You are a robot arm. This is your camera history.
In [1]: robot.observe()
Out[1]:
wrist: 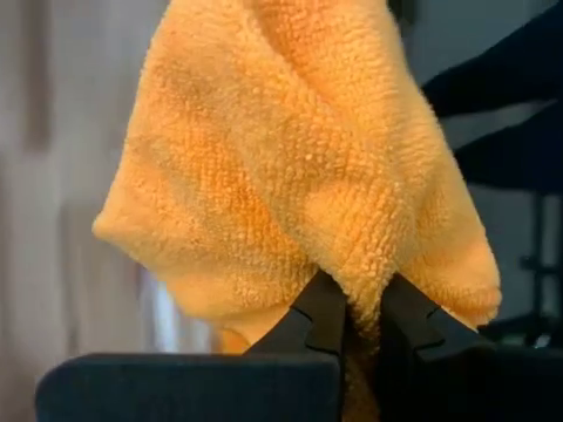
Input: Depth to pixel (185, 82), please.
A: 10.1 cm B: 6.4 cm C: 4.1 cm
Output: A: 10.1 cm
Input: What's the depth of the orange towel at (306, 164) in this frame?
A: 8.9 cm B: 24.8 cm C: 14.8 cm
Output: A: 8.9 cm
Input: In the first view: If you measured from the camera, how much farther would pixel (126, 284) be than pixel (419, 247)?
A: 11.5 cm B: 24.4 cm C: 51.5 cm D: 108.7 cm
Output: B: 24.4 cm
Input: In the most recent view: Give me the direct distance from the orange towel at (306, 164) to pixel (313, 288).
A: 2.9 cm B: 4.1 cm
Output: A: 2.9 cm
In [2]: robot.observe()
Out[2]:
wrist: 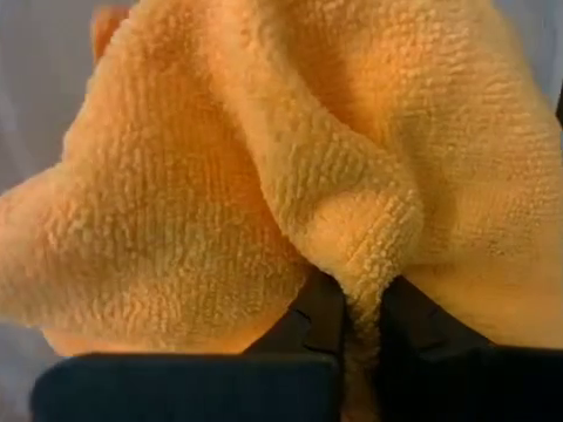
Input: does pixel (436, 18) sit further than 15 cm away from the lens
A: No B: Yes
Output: A: No
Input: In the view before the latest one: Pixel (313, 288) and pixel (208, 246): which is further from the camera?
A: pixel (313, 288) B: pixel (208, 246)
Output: B: pixel (208, 246)
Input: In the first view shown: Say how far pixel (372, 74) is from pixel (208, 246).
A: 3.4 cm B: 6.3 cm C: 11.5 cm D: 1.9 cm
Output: B: 6.3 cm
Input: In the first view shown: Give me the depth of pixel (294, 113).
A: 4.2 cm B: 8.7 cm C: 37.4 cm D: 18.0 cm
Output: B: 8.7 cm
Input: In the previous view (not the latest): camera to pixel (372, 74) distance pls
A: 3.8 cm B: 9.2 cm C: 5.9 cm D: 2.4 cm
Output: B: 9.2 cm
